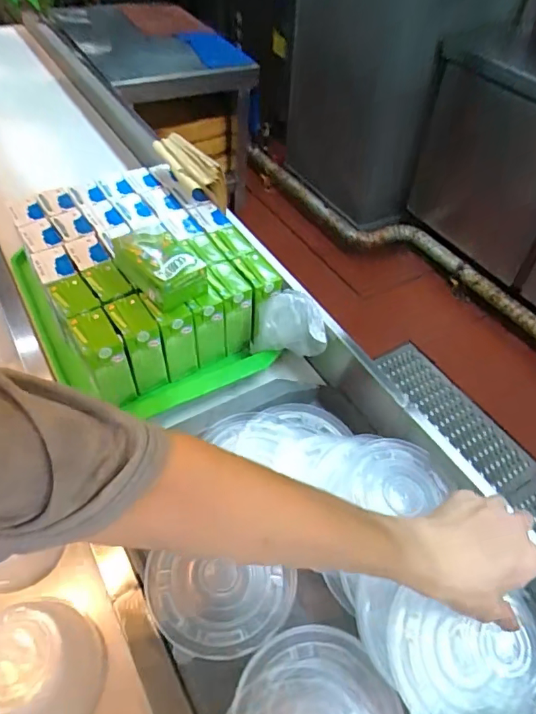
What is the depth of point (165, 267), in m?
0.569
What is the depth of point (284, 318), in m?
0.608
